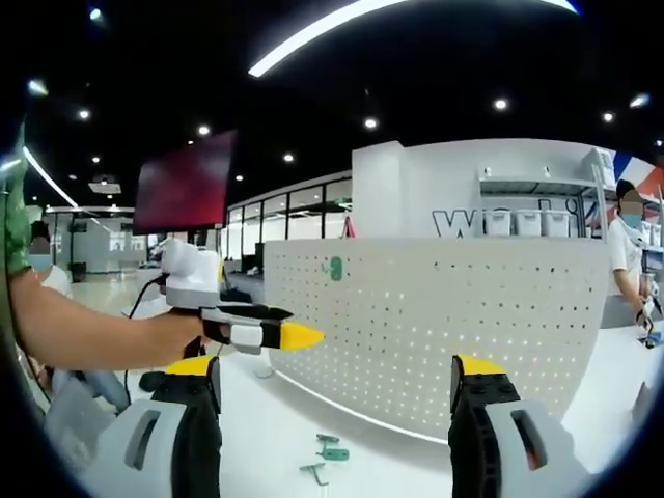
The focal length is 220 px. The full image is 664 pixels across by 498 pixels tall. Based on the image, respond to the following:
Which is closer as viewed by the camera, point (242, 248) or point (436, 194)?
point (436, 194)

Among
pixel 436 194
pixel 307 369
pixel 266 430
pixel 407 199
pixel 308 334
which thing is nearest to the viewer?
pixel 308 334

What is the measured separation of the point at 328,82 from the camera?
202.0 centimetres

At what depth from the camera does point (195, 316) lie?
0.628 ft

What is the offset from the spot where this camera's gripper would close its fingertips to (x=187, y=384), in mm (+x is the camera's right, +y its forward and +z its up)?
(-75, -62, 1)

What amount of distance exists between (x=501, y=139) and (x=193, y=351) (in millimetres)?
3227

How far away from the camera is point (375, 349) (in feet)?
1.168

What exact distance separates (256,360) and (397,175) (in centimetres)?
257.7

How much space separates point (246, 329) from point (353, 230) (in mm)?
2739

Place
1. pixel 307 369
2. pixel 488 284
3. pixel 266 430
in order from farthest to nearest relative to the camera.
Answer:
pixel 307 369 → pixel 266 430 → pixel 488 284

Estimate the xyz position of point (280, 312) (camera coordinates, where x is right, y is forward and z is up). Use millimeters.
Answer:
(-78, 300, -80)

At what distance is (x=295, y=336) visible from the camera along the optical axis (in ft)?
0.708

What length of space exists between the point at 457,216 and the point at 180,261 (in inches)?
108.24

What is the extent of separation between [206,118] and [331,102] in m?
1.874

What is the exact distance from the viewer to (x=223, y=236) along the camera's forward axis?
17.112ft

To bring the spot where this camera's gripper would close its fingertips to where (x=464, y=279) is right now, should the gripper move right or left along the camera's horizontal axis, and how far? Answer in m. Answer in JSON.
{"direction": "right", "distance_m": 0.167}

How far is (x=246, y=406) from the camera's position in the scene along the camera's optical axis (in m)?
0.380

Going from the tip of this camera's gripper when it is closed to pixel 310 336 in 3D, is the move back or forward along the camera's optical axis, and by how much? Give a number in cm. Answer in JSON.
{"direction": "forward", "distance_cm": 9.5}

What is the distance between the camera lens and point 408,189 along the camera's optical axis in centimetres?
271.1

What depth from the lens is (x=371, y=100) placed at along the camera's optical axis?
234.1 centimetres

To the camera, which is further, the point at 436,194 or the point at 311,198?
the point at 311,198

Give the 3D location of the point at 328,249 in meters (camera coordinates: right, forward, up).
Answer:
(-0.013, 0.415, 0.014)

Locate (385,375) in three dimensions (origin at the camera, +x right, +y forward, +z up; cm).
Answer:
(8.9, 34.2, -21.0)

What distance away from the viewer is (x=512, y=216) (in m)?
1.565

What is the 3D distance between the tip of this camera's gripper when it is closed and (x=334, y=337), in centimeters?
30.3

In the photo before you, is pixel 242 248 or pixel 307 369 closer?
pixel 307 369

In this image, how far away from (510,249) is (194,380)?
1.107 ft
